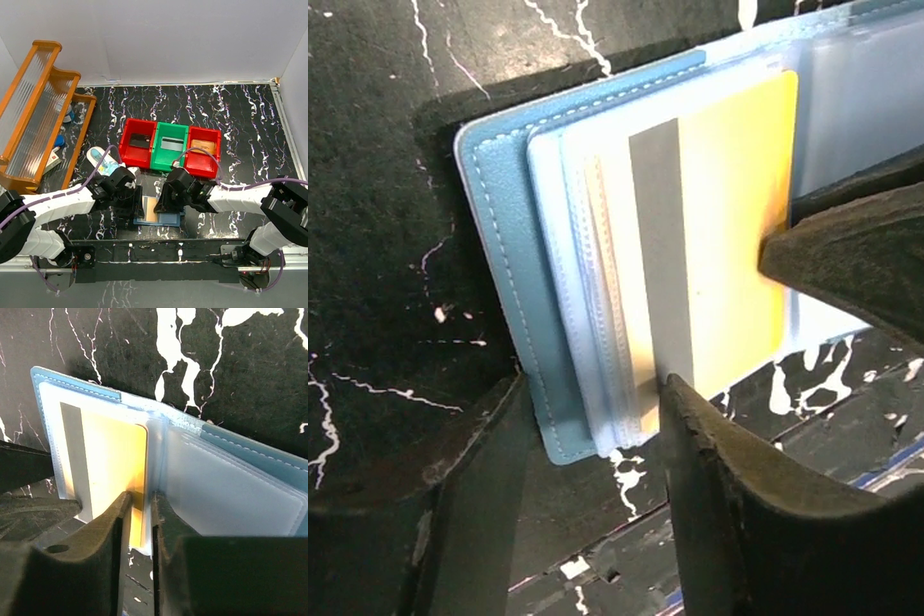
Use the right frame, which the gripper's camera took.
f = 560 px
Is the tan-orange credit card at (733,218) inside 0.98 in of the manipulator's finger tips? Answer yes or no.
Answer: No
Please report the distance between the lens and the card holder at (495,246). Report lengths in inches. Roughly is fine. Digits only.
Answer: 5
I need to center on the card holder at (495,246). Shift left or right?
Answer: left
